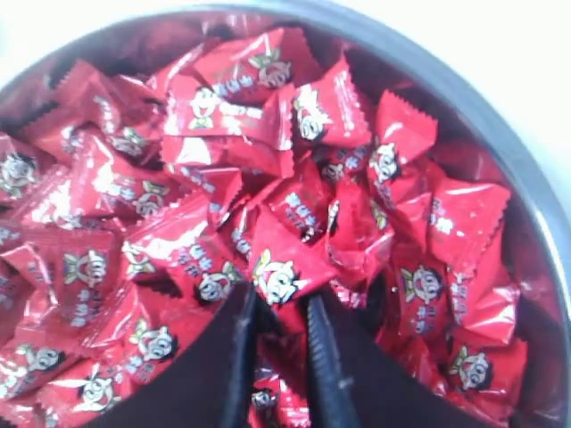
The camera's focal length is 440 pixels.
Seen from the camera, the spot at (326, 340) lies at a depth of 9 cm.
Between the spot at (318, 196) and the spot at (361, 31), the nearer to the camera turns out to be the spot at (361, 31).
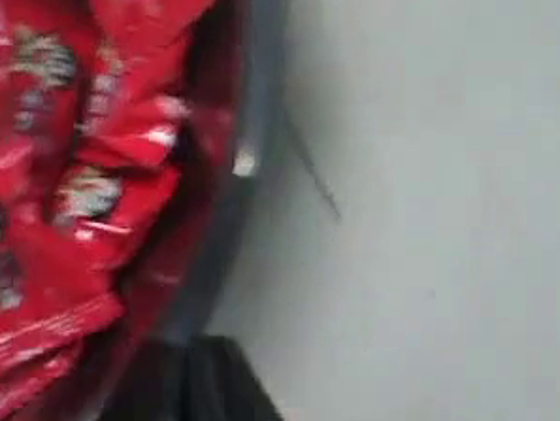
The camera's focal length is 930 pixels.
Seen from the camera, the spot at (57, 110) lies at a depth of 19 cm.
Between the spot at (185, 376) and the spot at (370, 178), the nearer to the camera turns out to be the spot at (185, 376).
